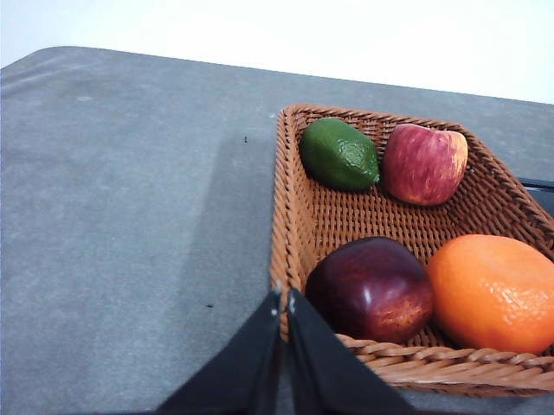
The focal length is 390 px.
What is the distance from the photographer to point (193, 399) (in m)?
0.07

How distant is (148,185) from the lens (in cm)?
36.3

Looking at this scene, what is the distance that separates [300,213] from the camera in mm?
274

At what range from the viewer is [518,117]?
0.66 metres

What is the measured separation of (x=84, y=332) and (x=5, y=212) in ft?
0.47

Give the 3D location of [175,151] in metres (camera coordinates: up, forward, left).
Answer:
(0.059, 0.418, 0.120)

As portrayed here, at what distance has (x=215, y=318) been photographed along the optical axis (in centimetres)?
25.3

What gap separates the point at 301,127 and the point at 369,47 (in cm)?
36.8

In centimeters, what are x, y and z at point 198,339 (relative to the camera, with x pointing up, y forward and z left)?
(-8.0, 23.9, 5.4)

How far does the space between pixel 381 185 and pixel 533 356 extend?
228 mm

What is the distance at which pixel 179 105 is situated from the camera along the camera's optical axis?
1.710ft

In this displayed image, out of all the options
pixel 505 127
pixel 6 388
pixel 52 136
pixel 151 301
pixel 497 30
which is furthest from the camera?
pixel 497 30

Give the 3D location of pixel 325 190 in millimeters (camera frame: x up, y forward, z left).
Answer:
(16, 372, -35)

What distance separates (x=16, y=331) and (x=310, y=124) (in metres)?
0.29

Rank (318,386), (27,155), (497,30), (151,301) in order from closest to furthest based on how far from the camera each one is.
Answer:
(318,386), (151,301), (27,155), (497,30)

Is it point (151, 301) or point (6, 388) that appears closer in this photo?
point (6, 388)

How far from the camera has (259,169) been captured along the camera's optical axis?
411mm

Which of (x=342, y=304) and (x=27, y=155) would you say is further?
(x=27, y=155)

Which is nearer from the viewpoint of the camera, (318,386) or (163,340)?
(318,386)

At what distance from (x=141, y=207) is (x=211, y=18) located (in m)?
0.43

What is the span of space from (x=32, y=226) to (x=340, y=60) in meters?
0.55

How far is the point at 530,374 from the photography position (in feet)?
0.56

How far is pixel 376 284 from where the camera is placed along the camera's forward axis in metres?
0.20
